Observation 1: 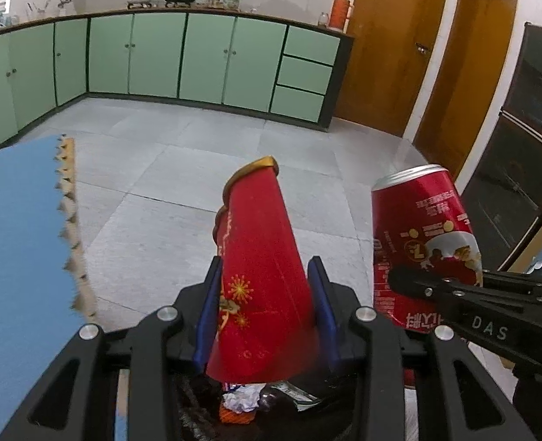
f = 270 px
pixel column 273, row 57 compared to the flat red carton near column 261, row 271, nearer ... the flat red carton near column 261, row 271
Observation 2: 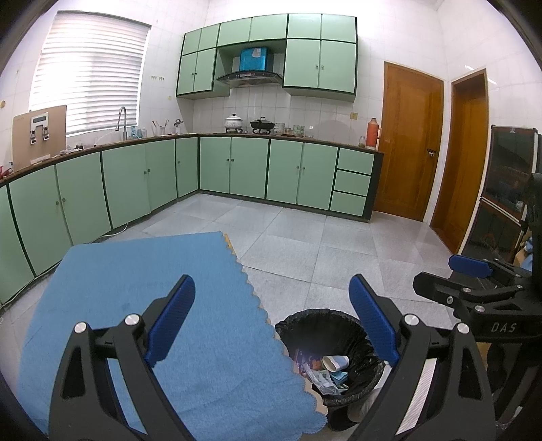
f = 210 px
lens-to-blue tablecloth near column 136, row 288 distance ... 37 centimetres
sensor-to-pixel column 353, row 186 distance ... 205 centimetres
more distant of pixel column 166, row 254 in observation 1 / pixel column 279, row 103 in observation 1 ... pixel column 279, row 103 in observation 1
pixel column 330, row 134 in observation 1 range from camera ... 199 centimetres
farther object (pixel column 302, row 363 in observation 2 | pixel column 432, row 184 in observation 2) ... pixel column 432, row 184 in observation 2
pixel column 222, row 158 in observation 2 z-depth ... 238 centimetres
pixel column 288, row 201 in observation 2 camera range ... 234 centimetres
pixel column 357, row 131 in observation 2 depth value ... 230 centimetres
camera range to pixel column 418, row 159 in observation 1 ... 206 centimetres
